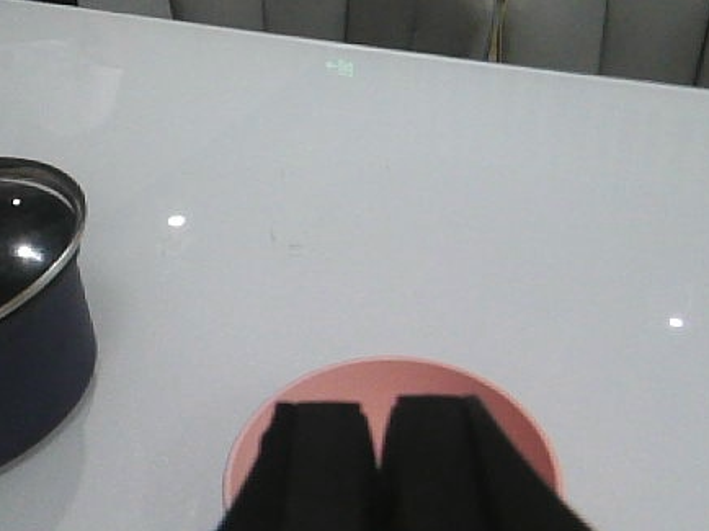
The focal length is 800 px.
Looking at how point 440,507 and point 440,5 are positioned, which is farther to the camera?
point 440,5

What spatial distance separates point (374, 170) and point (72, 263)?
31.2 cm

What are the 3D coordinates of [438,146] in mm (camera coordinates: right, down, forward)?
(73, -104, 696)

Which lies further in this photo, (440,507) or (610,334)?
(610,334)

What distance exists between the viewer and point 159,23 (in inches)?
38.73

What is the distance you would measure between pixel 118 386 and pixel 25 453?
2.35 inches

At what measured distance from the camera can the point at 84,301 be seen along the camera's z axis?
43.2cm

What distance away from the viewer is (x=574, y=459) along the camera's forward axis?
40.7cm

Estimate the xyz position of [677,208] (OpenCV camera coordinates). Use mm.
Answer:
(242, -43, 603)

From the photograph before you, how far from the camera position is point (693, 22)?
3.358 feet

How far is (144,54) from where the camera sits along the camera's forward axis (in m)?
0.895

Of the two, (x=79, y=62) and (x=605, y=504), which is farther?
(x=79, y=62)

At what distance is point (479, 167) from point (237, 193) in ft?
0.655

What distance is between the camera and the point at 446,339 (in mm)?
485

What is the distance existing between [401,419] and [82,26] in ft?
3.231

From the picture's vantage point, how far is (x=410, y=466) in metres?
0.095

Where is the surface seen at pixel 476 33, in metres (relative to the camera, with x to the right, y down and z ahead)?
(0.157, -0.299, 1.028)

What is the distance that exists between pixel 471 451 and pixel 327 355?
0.379m

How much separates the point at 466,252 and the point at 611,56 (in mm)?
621

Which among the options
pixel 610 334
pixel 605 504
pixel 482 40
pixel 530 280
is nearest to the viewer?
pixel 605 504

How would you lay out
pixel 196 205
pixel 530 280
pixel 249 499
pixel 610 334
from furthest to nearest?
pixel 196 205
pixel 530 280
pixel 610 334
pixel 249 499

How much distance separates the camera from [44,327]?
1.275 feet

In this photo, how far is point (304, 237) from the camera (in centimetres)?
57.9
